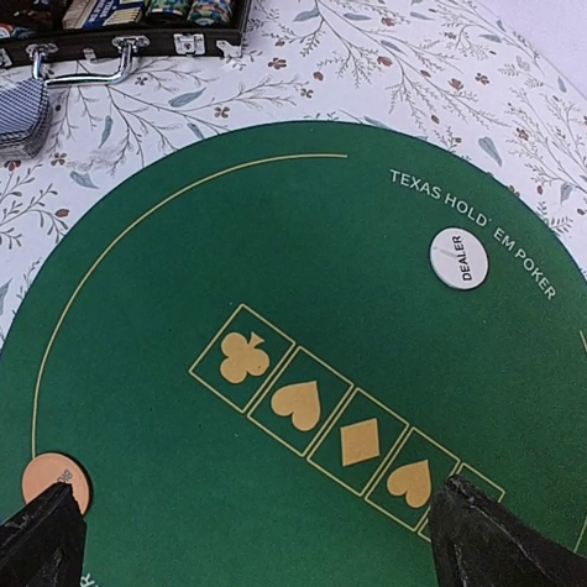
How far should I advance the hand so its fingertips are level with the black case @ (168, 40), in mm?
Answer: Roughly 329 mm
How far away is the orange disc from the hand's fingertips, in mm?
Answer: Roughly 199 mm
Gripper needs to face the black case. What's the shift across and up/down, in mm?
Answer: Left 74 mm, up 155 mm
